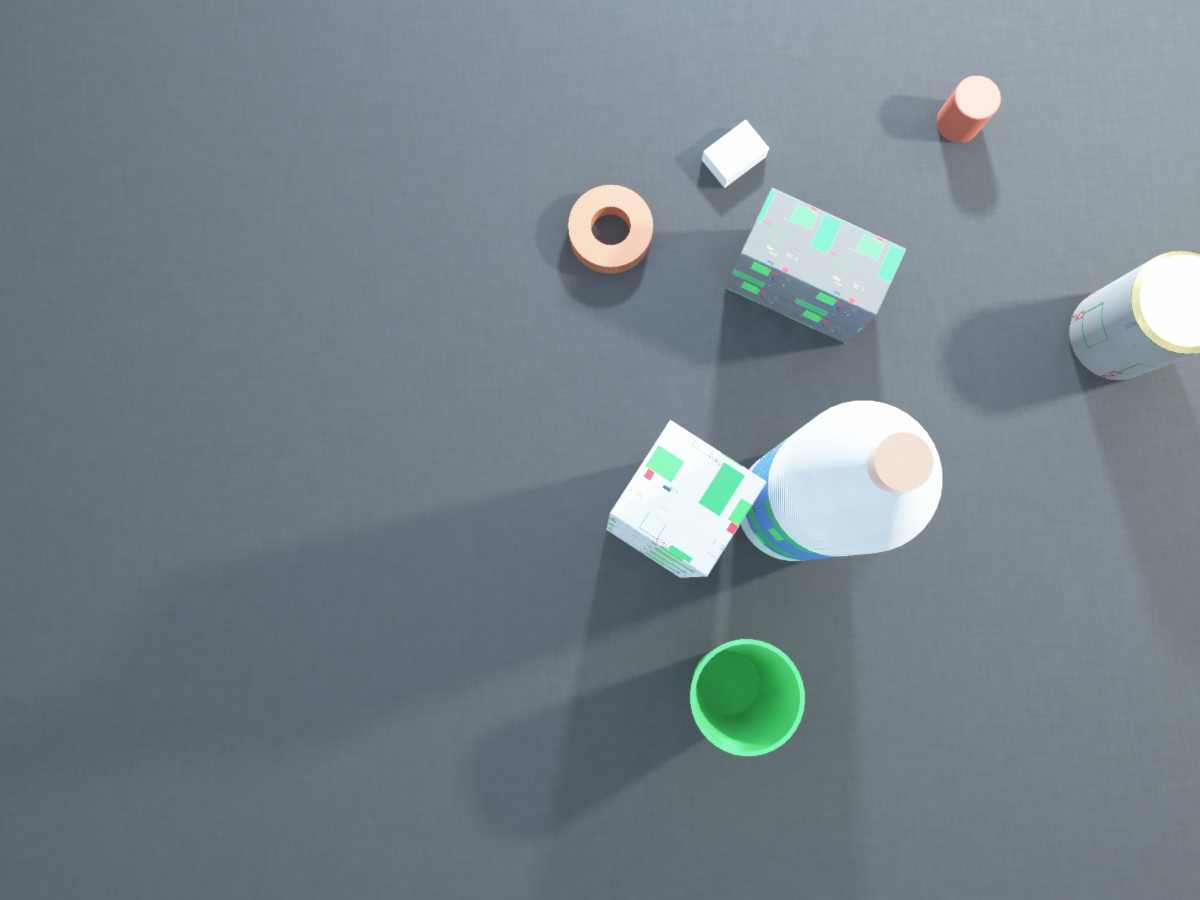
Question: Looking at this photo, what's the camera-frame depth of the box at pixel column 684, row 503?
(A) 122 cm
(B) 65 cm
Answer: B

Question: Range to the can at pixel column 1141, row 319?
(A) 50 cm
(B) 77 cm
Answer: B

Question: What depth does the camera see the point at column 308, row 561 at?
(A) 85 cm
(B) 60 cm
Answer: A

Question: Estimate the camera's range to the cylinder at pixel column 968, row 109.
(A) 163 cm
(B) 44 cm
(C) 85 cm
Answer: C

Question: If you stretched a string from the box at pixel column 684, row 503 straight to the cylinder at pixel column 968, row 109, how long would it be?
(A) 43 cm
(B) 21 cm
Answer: A

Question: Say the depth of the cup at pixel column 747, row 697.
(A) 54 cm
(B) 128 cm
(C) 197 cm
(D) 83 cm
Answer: D

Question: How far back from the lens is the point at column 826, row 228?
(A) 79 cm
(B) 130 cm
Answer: A

